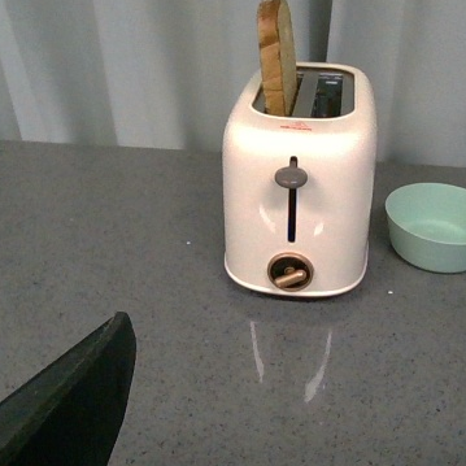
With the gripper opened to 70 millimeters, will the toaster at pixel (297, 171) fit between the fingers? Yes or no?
no
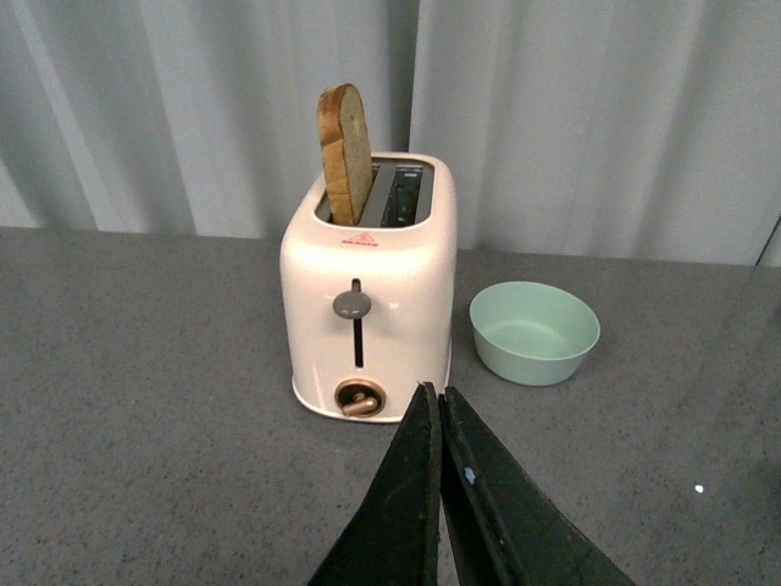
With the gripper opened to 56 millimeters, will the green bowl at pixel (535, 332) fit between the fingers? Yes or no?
no
